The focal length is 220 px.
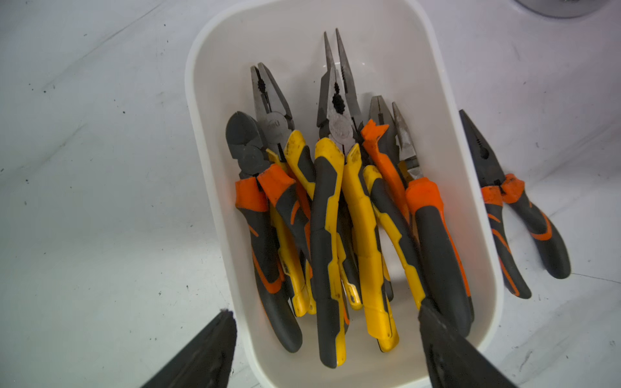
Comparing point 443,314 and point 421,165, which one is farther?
point 421,165

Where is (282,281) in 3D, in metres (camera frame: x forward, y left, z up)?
(0.157, 0.028, -0.059)

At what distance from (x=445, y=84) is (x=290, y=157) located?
0.355ft

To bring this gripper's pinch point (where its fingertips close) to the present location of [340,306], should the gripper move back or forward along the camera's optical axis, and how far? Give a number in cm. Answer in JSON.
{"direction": "forward", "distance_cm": 2.9}

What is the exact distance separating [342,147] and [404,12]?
0.300 feet

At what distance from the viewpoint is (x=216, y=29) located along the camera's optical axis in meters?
0.134

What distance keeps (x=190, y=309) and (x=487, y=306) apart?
22.7 cm

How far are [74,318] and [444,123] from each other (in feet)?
1.077

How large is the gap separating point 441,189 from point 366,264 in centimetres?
7.5

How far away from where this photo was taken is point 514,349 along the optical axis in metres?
0.198

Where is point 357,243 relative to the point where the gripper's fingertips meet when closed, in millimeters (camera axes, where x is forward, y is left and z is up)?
(56, -25, 18)

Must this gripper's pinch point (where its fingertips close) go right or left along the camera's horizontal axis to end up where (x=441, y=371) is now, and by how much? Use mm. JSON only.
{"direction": "right", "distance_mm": 42}

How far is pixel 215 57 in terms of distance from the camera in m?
0.141

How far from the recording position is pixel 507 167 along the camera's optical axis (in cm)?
20.0

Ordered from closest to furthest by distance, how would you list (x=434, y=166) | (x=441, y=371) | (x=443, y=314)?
(x=441, y=371) < (x=443, y=314) < (x=434, y=166)

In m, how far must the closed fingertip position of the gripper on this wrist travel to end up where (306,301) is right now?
0.073

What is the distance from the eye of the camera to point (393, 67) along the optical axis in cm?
18.1

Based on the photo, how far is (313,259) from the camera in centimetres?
12.8

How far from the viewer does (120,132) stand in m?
0.190

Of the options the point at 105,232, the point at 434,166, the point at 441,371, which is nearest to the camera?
the point at 441,371

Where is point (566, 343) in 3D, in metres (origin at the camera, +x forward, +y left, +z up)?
(0.199, -0.225, -0.128)

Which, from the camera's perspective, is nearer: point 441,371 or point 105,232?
point 441,371

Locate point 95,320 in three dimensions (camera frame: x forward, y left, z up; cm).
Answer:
(18.7, 19.4, -10.1)

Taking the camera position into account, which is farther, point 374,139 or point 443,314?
point 374,139

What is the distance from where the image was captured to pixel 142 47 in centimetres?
19.3

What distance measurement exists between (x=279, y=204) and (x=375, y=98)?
120 mm

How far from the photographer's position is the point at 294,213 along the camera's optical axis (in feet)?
0.456
